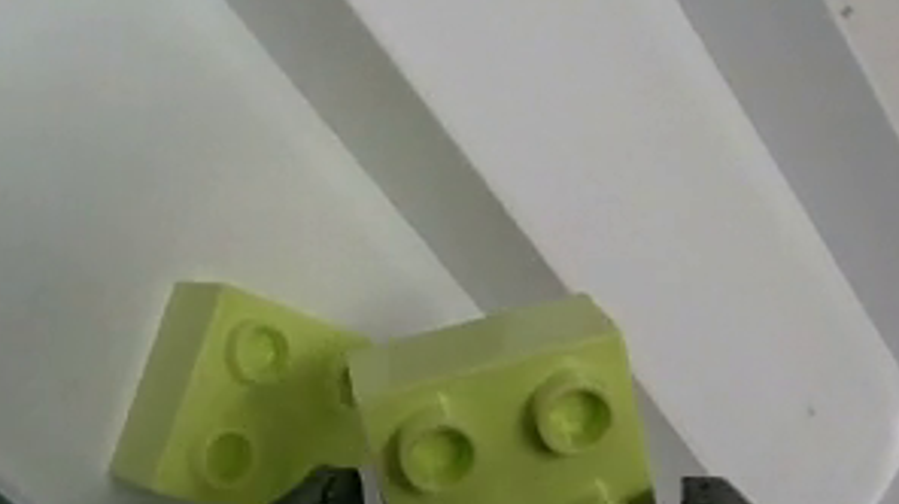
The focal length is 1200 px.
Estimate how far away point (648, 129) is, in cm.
24.8
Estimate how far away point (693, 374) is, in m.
0.261
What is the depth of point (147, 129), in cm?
18.5
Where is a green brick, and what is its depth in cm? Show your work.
Location: (505, 429)
Edge pixels: (383, 493), (639, 427)
Apparent size = sqrt((639 - 383)**2 + (493 - 427)**2) = 264 px
Physical size ~ 3.3 cm
Depth = focal length * physical size / apparent size = 1200 * 3.3 / 264 = 15.0 cm
